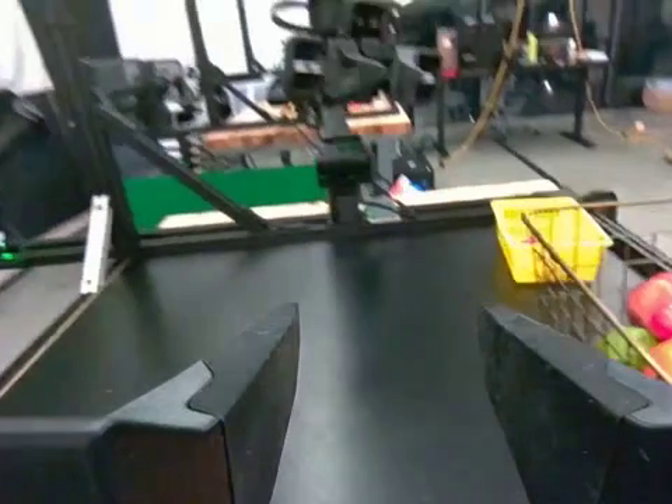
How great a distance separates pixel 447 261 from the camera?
2.018 ft

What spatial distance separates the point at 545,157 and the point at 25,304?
3959mm

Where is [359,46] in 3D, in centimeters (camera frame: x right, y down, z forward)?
(2.6, -22.7, 50.2)

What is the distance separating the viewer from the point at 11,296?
0.68 m

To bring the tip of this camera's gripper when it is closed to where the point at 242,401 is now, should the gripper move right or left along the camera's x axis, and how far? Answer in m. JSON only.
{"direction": "left", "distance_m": 0.029}

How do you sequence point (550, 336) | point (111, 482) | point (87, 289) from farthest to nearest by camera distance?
point (87, 289) → point (550, 336) → point (111, 482)

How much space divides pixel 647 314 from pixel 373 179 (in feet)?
1.37

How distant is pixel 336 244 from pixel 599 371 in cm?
63.7

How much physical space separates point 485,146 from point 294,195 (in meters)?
3.24

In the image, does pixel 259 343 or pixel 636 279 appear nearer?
pixel 259 343

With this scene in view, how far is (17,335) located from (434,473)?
0.53 meters

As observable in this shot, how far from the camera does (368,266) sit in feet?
2.05

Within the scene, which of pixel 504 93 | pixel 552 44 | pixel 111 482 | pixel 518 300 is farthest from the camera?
pixel 504 93

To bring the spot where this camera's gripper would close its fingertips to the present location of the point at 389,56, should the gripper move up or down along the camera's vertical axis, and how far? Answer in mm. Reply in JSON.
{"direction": "up", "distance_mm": 235}

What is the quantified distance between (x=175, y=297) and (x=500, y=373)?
1.856 ft

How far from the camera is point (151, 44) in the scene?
309.6 cm

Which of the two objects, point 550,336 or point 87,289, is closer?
point 550,336

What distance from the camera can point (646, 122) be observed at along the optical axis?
4273 mm

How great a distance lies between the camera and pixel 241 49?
10.616ft

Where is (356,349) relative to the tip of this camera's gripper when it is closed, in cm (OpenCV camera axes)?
(0.6, 8.0, 35.2)

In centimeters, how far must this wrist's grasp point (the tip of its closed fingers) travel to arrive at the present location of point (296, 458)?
27.9

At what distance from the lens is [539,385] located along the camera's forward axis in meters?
0.08

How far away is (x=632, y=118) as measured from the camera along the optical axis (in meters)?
4.38

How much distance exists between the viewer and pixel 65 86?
0.64 meters

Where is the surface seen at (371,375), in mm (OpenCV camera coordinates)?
(33, 114, 421)

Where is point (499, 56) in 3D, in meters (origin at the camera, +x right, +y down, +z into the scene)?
(1.361, -1.628, 3.716)

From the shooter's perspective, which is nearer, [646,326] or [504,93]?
[646,326]
